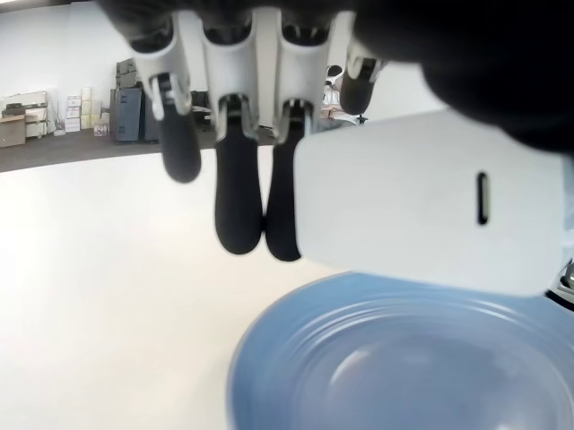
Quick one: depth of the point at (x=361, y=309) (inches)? 6.4 in.
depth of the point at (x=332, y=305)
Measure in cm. 15.5 cm.
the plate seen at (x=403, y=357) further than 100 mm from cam Yes.
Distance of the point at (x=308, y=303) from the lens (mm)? 149 mm.
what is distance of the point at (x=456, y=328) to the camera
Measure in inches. 6.3 in.
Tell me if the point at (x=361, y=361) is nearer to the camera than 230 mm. Yes.
